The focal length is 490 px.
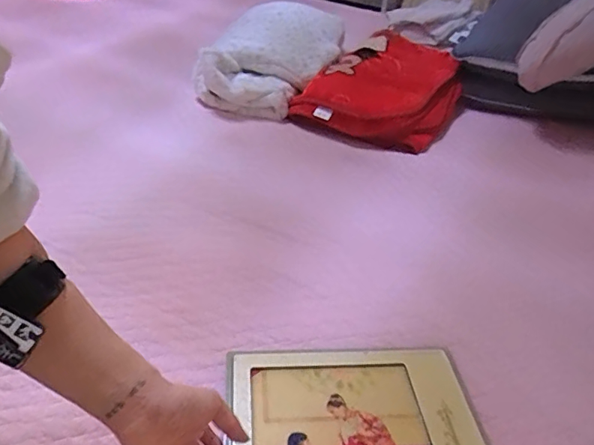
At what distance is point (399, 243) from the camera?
863mm

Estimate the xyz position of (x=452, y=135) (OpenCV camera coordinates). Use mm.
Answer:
(392, -220, 1227)

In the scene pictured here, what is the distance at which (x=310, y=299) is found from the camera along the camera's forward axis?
723 mm

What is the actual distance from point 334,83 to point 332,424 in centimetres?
80.1

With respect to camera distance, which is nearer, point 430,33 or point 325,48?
point 325,48

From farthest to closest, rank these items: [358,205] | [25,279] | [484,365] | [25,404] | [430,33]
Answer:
[430,33] → [358,205] → [484,365] → [25,404] → [25,279]

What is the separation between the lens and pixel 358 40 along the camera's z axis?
138.7 centimetres

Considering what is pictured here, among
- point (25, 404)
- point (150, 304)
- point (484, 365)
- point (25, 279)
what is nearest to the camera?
point (25, 279)

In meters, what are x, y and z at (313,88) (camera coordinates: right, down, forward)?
(0.038, -0.314, 1.142)

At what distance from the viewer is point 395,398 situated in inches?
23.08

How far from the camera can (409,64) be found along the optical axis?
122.3 cm

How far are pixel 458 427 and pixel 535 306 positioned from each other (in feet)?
0.850

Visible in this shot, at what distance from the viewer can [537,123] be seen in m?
1.223

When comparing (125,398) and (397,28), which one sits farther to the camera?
(397,28)

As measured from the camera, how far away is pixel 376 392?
1.946ft

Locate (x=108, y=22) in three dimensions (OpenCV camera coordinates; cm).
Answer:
(-69.1, -73.5, 178.4)

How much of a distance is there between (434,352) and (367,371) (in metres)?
0.100

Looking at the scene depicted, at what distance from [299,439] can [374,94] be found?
825 mm

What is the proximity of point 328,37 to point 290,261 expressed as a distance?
2.491ft

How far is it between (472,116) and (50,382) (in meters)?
1.164

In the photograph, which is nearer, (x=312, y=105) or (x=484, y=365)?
(x=484, y=365)

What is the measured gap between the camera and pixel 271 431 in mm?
545

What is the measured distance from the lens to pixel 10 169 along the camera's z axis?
14.18 inches
